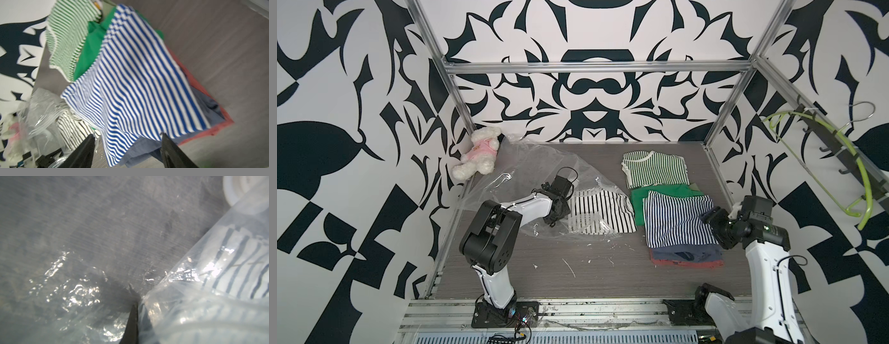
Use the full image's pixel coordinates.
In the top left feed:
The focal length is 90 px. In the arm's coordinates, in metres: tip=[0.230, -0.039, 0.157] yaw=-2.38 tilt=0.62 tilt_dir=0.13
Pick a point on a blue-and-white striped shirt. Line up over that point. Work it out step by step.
Blue-and-white striped shirt: pixel (138, 80)
Where the gripper would land: (153, 112)
Error right in the image: about -0.027 m
Error up in the image: about 0.050 m
Image right, in the arm's axes = (cos(yaw), sin(yaw)) = (cos(-2.38), sin(-2.38)) = (-0.724, -0.690)
Image up, in the arm's axes = (-sin(yaw), cos(yaw)) = (0.690, -0.724)
Move = error right * image right + error up * image up = -0.027 * (-0.724, -0.690) + 0.050 * (0.690, -0.724) = (0.054, -0.018) m
New position = tip + move = (0.230, -0.039) + (0.054, -0.018) = (0.284, -0.057) m
Distance to move = sqrt(0.054^2 + (-0.018)^2) = 0.057 m
Lined up before the move (within 0.02 m)? 0.057 >= 0.02, so no
